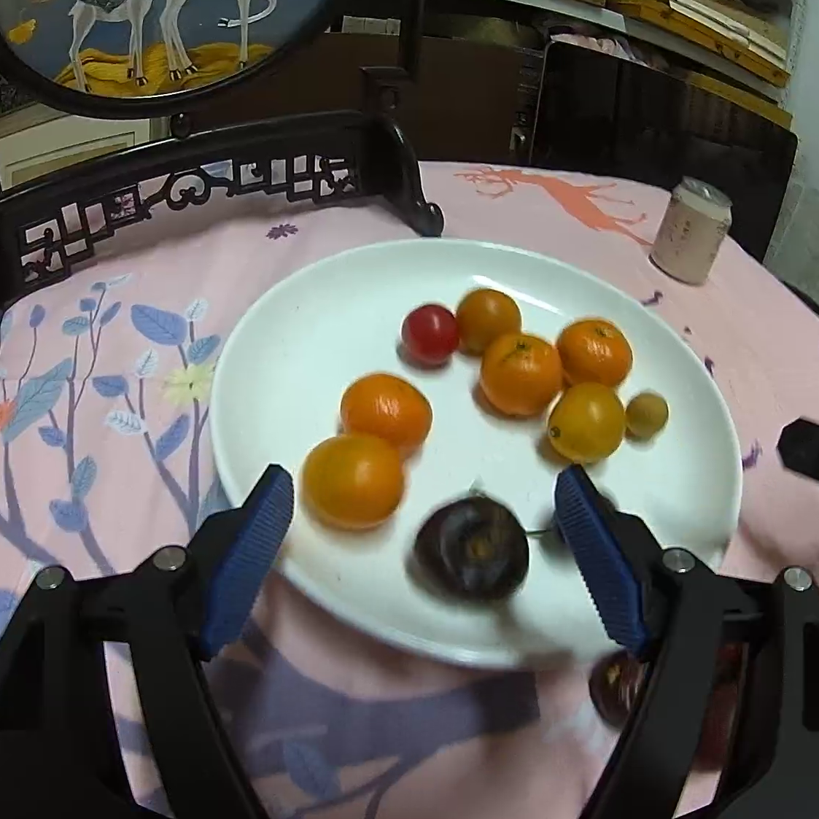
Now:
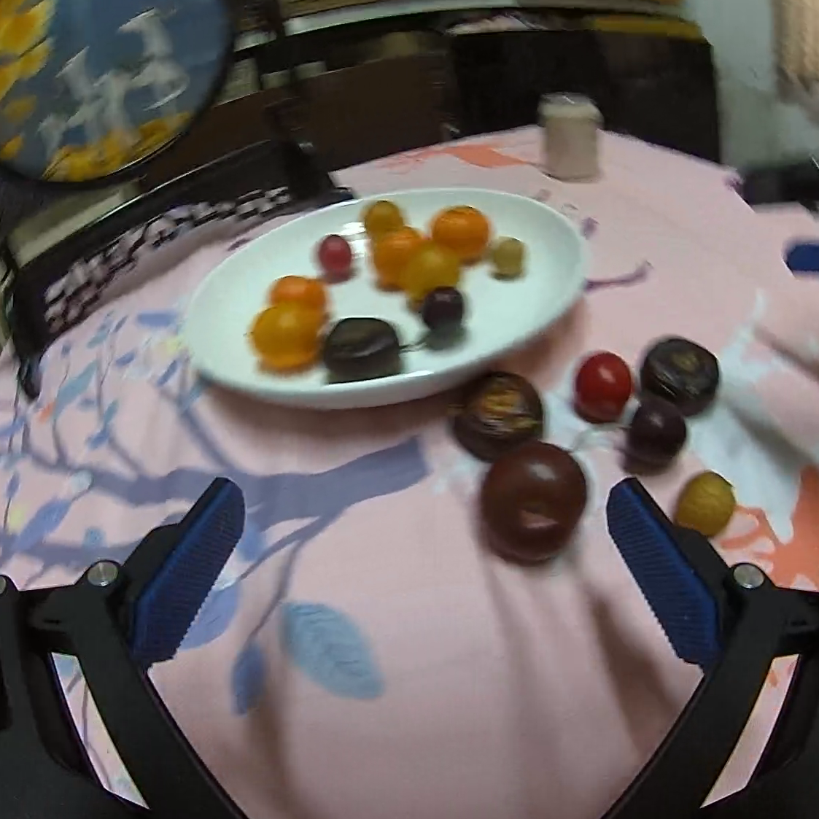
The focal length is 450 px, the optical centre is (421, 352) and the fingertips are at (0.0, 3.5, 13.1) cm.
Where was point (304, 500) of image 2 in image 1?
[381, 735]
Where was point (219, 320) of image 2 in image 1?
[256, 385]
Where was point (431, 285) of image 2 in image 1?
[575, 457]
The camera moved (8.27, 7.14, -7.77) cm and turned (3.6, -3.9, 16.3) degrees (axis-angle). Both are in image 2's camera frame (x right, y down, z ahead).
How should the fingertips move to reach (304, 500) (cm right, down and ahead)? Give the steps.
In image 1: (381, 735)
Lens distortion: too large to triangulate
Depth by eye ≈ 18.1 cm
Right of the camera ≈ -5.0 cm
Down from the camera ≈ 6.4 cm
Offset = (right, down, depth) - fingertips = (-5.0, 6.4, 18.1) - (0.0, 3.5, 13.1) = (-5.0, 2.9, 5.0) cm
Between the fingers? no
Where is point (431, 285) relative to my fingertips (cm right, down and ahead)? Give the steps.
In image 1: (575, 457)
Lens distortion: small
Without the rotation = (575, 457) rotated by (-3.6, 3.9, -16.3) degrees = (641, 436)
Parallax in x = 641 - 431 = 210 px
Pixels from centre = 641 - 421 = 220 px
Depth = (focal length · move right - pixels from centre · move ahead) / parallax = (450 · 8.27 - 220 · (-7.77)) / 210 = (3721.5 - (-1709.4)) / 210 = 5430.9 / 210 = 25.9 cm
Right of the camera = (x - centre x) · depth / focal length = (431 - 421) · 25.9 / 450 = 0.6 cm
Down from the camera = (y - centre y) · depth / focal length = (285 - 352) · 25.9 / 450 = -3.9 cm
Offset = (right, down, depth) - fingertips = (0.6, -3.9, 25.9) - (0.0, 3.5, 13.1) = (0.6, -7.4, 12.8) cm
Between the fingers? no
